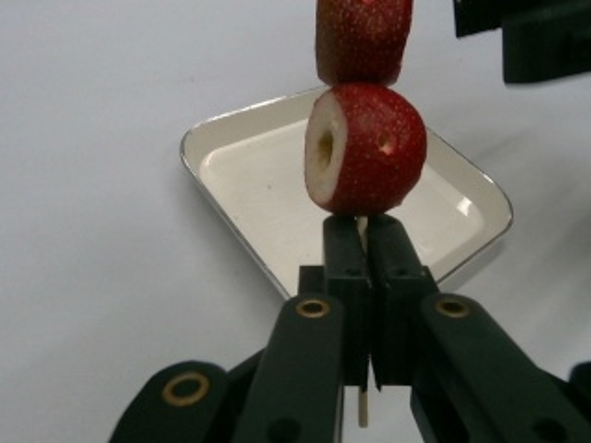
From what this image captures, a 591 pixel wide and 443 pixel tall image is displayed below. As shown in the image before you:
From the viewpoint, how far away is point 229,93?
0.285 m

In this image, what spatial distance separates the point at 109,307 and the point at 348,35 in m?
0.147

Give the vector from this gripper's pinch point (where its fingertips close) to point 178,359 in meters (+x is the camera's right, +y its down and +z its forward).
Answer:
(-0.063, 0.048, 0.052)

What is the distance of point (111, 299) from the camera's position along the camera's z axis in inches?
7.01

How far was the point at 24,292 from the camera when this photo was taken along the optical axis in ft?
0.576

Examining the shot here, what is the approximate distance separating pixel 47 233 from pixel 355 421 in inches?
6.44

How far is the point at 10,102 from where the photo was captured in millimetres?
250

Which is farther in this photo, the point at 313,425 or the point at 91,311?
the point at 91,311

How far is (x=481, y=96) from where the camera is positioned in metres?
0.333

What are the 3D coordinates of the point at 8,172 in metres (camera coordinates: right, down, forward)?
(-0.149, -0.025, 0.216)

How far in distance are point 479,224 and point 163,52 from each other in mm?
256

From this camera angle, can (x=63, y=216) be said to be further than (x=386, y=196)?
Yes

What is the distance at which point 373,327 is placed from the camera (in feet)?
0.268

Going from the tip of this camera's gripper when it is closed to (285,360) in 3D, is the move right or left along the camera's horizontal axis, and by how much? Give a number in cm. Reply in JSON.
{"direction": "left", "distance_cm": 1.8}

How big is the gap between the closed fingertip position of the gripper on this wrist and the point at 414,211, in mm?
132

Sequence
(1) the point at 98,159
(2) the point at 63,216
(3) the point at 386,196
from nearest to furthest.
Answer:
1. (3) the point at 386,196
2. (2) the point at 63,216
3. (1) the point at 98,159

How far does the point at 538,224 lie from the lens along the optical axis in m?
0.243

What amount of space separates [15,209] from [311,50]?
0.247 meters

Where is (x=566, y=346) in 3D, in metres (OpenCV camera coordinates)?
(0.134, 0.062, 0.190)

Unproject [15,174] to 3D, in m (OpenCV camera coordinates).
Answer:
(-0.145, -0.024, 0.216)

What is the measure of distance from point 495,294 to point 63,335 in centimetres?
20.3

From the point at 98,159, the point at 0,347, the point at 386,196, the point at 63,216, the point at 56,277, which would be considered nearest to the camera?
the point at 386,196

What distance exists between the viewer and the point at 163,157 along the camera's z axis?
23.6cm

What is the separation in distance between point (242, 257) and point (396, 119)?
5.06 inches

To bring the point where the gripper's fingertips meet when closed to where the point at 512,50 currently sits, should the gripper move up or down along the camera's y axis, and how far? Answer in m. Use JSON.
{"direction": "up", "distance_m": 0.066}

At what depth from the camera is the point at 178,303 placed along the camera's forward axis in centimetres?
18.0
